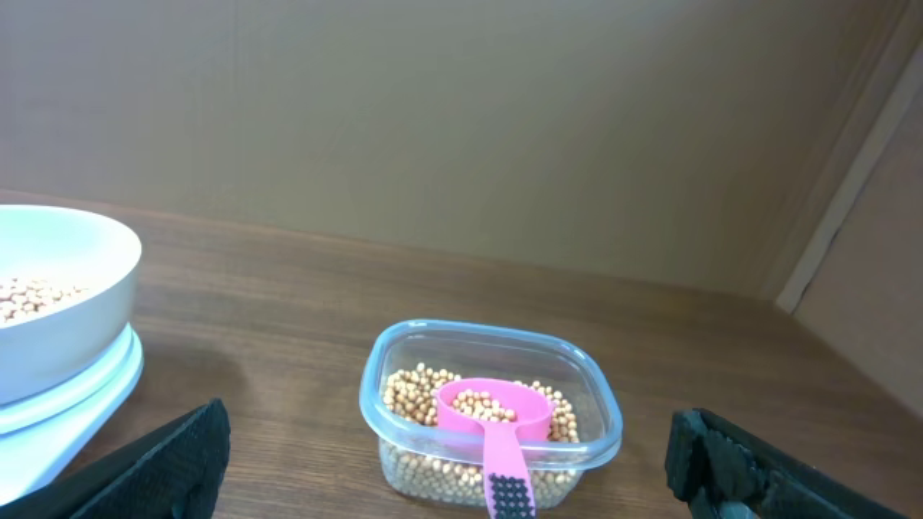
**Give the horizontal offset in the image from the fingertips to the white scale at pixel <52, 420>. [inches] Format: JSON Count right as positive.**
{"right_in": -9.3}

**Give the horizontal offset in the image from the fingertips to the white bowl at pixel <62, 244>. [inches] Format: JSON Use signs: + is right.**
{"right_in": -11.5}

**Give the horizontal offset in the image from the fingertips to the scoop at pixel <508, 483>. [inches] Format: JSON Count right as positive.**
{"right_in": 0.9}

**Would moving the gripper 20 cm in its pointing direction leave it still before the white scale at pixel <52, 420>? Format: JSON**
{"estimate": false}

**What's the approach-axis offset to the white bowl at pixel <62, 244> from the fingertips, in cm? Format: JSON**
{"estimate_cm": 24.0}

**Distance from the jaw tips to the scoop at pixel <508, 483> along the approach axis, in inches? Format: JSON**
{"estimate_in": 3.0}

